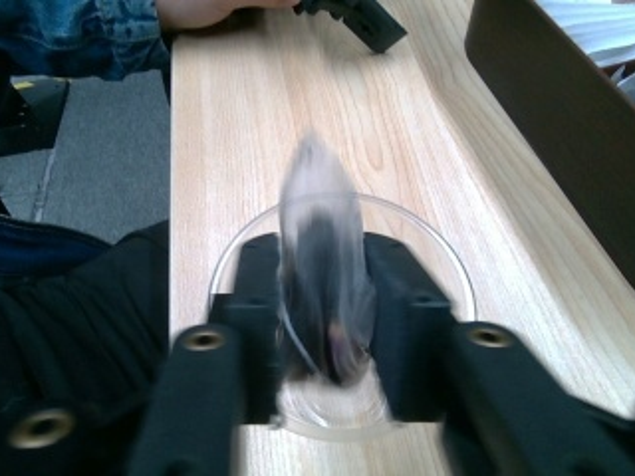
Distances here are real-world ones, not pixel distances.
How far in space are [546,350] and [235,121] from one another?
8.68 inches

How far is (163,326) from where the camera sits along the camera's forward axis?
301 mm

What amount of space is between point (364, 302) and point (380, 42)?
10.09 inches

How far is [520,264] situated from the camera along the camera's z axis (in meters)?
0.220

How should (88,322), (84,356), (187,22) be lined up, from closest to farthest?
1. (84,356)
2. (88,322)
3. (187,22)

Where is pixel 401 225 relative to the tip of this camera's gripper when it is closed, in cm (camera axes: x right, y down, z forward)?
(4.5, -1.3, 12.3)

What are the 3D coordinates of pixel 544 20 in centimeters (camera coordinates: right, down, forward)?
(11.1, -10.7, 22.0)

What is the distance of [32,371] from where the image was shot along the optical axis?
23.3cm

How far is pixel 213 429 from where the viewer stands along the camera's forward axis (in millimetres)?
51

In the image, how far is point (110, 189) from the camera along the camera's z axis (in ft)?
3.688

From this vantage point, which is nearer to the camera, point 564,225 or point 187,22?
point 564,225

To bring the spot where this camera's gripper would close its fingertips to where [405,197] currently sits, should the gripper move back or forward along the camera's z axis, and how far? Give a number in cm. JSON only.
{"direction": "forward", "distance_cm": 13.3}

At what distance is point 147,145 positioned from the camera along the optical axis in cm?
119.7

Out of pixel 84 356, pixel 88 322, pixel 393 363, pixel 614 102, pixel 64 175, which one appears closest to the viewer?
pixel 393 363

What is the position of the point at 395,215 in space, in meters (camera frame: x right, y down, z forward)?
(0.042, -0.012, 0.239)

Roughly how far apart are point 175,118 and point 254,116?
0.057 metres

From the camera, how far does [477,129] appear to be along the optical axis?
267mm

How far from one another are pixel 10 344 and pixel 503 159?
30.2 centimetres

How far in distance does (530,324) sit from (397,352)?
0.152 m

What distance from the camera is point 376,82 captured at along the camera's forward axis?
0.297 metres

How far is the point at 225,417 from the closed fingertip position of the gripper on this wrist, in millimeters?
63

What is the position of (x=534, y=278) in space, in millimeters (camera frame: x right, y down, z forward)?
(104, 20, 216)

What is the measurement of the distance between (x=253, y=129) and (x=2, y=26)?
0.687 ft

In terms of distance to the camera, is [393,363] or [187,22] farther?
[187,22]

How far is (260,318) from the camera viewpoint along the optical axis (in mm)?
74

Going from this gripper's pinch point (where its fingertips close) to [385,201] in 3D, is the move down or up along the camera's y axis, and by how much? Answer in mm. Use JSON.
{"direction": "up", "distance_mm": 27}

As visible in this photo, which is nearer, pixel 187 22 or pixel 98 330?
pixel 98 330
